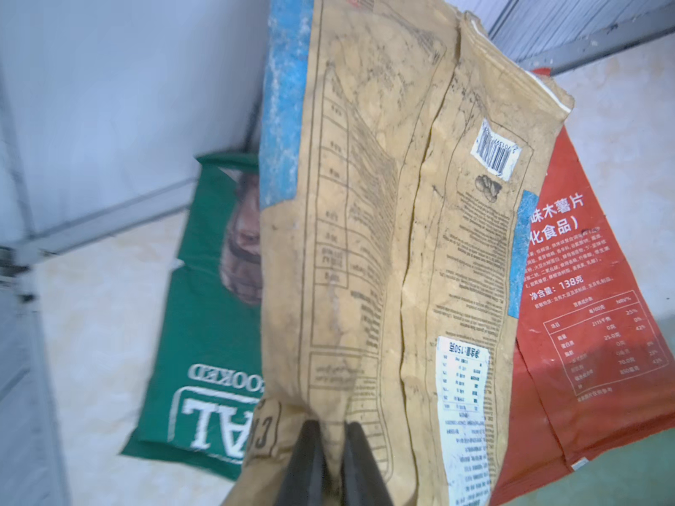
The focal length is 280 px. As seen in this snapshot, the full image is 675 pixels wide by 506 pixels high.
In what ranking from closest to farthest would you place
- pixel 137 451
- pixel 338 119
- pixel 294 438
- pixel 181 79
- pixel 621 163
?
pixel 294 438 → pixel 338 119 → pixel 181 79 → pixel 137 451 → pixel 621 163

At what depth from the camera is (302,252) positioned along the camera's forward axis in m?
0.089

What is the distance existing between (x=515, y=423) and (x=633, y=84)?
29.7 centimetres

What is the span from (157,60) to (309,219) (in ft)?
0.475

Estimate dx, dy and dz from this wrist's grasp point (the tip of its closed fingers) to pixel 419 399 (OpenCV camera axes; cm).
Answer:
(4.4, 1.0, 4.0)

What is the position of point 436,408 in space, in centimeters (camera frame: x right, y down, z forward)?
(4.8, 7.2, 13.9)

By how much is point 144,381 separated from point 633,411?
0.395 m

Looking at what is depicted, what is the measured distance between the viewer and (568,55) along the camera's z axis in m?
0.284

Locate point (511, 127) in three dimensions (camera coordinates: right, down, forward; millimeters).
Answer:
(108, -73, 186)

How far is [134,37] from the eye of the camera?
0.144 m

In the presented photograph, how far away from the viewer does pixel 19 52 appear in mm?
131

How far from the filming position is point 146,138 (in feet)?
0.657

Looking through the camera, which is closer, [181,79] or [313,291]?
[313,291]

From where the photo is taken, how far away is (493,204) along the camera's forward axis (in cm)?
17.8

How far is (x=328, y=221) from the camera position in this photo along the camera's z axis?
95 millimetres

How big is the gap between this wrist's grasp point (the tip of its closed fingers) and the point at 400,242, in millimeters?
86

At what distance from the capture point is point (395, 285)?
138 millimetres

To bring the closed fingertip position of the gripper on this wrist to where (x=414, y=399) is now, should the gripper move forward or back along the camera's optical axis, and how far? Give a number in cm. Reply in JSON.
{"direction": "forward", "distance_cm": 3.7}

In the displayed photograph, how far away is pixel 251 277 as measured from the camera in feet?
0.769

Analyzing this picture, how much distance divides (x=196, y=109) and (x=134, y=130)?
44mm

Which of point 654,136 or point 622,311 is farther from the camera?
point 654,136

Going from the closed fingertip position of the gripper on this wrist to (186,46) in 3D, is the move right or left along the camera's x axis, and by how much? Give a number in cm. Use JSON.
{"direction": "left", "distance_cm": 7.9}

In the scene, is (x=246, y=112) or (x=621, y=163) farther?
(x=621, y=163)

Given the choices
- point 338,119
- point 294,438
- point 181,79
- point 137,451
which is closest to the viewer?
point 294,438

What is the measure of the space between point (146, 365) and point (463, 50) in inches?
12.18

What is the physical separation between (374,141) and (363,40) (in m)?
0.037

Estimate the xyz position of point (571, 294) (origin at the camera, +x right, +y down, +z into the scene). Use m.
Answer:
(0.191, 0.032, 0.242)
